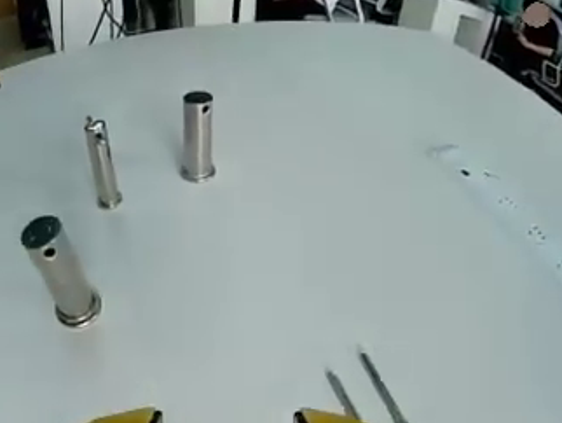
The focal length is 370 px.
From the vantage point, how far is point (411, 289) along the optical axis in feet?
0.736

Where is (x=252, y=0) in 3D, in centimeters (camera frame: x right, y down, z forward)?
(-11.2, -125.8, 194.9)

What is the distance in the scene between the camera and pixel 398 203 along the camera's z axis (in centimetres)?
28.6

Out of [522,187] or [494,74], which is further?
[494,74]

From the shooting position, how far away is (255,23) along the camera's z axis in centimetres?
62.3

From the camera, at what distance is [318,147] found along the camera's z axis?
325 millimetres

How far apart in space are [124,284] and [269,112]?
231mm

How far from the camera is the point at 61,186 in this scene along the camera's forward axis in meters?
0.244

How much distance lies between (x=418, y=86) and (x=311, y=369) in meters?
0.464

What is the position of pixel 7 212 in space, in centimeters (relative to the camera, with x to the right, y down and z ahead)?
(-19.7, -0.4, 21.7)

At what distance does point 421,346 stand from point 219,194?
0.550 feet

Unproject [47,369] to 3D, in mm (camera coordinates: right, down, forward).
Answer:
(-115, 79, 145)

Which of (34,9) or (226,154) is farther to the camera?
(34,9)

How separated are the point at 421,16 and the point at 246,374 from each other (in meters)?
3.530

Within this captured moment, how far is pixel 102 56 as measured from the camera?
44.8cm

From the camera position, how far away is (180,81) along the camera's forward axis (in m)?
0.396

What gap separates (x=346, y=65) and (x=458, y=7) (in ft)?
10.737

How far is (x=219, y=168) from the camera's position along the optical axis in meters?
0.281

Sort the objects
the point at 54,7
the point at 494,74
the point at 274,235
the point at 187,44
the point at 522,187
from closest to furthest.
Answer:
the point at 274,235, the point at 522,187, the point at 187,44, the point at 494,74, the point at 54,7

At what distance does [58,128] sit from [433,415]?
37.6cm

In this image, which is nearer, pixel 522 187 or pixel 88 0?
pixel 522 187

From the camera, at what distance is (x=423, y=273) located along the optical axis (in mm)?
236

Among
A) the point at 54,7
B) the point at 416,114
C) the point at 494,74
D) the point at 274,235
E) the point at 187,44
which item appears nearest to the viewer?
the point at 274,235
